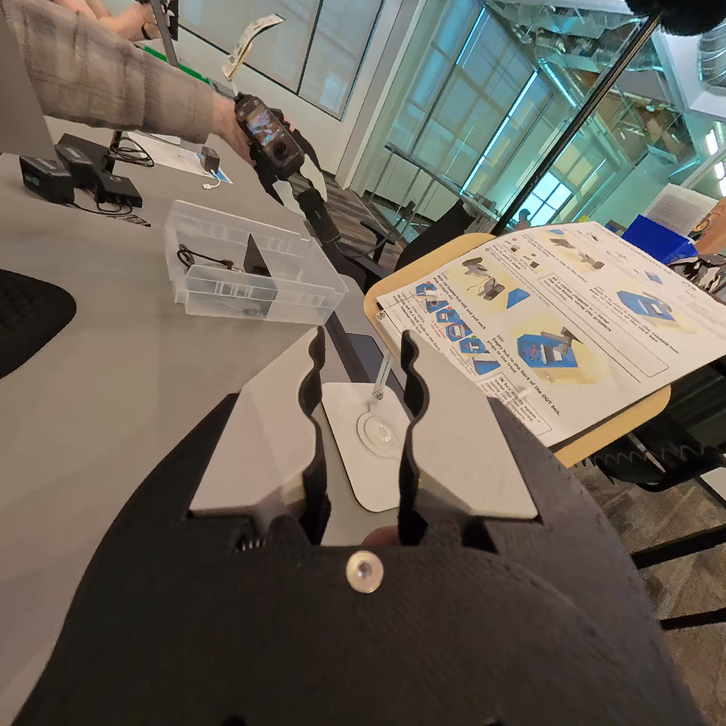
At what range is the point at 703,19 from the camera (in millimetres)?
1144

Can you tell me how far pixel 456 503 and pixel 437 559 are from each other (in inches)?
0.60

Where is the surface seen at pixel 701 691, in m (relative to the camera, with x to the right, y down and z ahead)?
(1.496, 1.454, 1.347)

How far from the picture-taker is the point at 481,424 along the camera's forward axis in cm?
8.3

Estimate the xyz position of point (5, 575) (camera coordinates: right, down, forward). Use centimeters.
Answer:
(-27.3, 16.2, 23.2)

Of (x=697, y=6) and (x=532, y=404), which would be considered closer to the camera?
(x=532, y=404)

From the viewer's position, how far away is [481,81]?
15.508ft

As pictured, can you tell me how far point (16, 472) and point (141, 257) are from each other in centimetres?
41.0

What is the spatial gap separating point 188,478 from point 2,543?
32.5 centimetres

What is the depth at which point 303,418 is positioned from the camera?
84mm

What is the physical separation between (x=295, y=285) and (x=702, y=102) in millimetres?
4427

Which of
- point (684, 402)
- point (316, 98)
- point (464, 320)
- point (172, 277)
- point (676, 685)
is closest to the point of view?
point (676, 685)

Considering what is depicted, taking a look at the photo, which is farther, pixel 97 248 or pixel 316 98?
pixel 316 98

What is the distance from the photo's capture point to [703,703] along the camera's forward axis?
1.311 m

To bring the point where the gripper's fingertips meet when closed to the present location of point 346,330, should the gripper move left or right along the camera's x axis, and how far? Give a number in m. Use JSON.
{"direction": "left", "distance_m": 0.039}

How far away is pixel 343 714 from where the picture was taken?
0.037 metres

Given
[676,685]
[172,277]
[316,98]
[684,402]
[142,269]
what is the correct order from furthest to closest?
1. [316,98]
2. [684,402]
3. [142,269]
4. [172,277]
5. [676,685]

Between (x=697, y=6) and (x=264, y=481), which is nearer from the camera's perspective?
(x=264, y=481)

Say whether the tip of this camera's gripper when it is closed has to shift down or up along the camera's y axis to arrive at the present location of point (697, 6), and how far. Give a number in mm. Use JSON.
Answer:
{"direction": "up", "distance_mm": 1287}

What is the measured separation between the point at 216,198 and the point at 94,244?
0.572 metres

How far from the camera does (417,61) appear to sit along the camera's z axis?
4.126 meters

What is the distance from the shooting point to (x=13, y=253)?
43.3 cm

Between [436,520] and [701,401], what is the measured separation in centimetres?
210.9

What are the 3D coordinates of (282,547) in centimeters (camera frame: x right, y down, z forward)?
(-1.4, 3.2, 5.3)

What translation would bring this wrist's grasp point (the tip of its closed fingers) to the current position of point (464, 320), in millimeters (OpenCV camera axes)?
(137, -42, 258)

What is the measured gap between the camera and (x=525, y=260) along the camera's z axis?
43.6 centimetres

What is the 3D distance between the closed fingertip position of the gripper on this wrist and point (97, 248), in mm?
607
